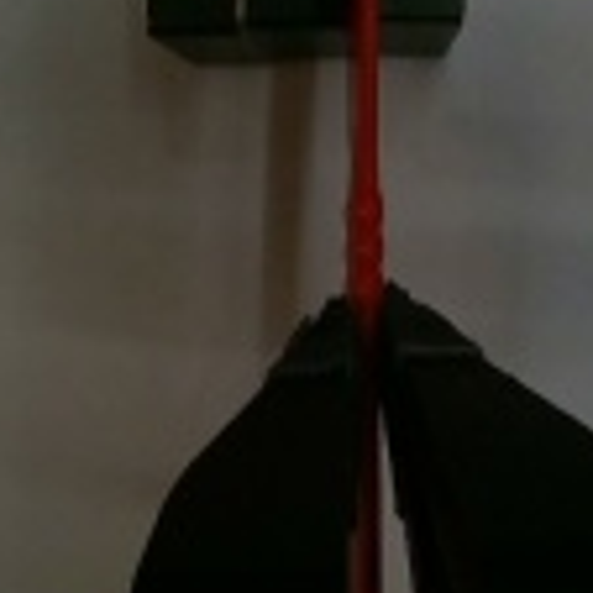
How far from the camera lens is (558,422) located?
93 mm

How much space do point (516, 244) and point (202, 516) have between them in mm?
135

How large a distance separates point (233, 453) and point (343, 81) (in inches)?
4.90

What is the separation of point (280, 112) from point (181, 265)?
0.129ft

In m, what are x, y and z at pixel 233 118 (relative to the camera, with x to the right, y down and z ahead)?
(-0.016, -0.034, 0.210)

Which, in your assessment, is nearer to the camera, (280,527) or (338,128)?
(280,527)

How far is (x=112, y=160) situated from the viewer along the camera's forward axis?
0.215 meters

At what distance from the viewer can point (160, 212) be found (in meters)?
0.214

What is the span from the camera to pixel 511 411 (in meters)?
0.096

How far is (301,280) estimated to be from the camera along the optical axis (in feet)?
0.687

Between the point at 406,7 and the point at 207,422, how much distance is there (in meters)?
0.099

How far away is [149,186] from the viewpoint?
0.214 metres

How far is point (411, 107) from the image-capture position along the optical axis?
20.2cm

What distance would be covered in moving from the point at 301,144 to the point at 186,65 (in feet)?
0.110

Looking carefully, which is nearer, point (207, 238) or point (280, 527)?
point (280, 527)

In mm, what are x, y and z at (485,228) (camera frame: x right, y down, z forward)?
(47, -13, 201)

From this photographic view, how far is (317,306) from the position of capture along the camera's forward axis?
0.687 feet

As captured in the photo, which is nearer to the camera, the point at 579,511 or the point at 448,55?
the point at 579,511

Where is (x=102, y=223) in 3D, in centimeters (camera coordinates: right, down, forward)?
(-5.1, -1.5, 21.7)

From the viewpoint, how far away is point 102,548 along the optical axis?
22.2 centimetres

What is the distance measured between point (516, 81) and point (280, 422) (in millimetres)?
123
